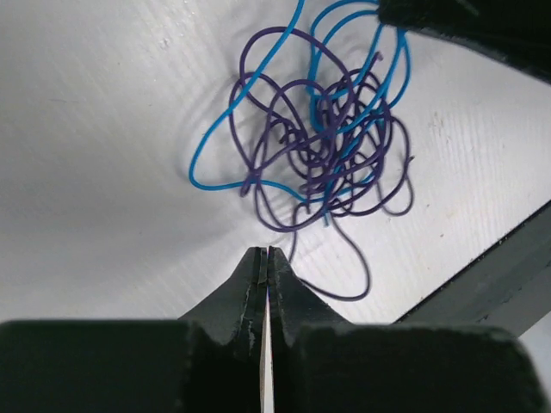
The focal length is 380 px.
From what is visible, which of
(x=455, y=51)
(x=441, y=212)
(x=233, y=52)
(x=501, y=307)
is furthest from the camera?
(x=501, y=307)

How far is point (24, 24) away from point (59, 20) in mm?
10

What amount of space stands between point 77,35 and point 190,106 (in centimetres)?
4.3

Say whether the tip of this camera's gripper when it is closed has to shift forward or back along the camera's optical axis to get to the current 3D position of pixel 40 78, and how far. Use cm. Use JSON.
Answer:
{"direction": "back", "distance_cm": 2.9}

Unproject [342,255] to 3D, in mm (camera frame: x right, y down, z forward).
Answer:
(36, 27, 207)

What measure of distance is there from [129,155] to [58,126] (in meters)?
0.025

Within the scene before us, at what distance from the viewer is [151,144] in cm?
14.3

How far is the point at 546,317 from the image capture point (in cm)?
35.8

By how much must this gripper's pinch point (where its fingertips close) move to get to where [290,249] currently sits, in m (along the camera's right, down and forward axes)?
(0.012, 0.003, 0.042)

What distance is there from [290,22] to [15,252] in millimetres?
135

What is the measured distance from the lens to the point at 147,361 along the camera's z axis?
32mm

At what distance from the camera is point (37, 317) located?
0.157 metres

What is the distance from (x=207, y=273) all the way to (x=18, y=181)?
0.278 ft

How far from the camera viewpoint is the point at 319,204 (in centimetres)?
18.5

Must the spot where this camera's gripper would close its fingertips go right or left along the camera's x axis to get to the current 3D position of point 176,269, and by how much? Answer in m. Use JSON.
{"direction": "left", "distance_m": 0.041}

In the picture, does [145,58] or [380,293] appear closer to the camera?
[145,58]

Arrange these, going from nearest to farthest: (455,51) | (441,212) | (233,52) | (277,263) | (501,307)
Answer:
(277,263)
(233,52)
(455,51)
(441,212)
(501,307)

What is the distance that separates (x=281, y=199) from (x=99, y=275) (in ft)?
0.280

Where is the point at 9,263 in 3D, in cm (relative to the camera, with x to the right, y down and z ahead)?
(-10.1, 2.2, 13.9)

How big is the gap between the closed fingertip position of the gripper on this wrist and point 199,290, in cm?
4.9

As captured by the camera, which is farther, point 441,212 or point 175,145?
point 441,212

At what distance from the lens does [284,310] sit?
0.084 metres

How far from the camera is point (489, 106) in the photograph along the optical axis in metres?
0.208

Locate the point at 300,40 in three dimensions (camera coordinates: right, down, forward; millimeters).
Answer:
(9, -66, 150)

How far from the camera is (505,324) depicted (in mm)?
327

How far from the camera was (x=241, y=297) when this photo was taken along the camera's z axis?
92 millimetres
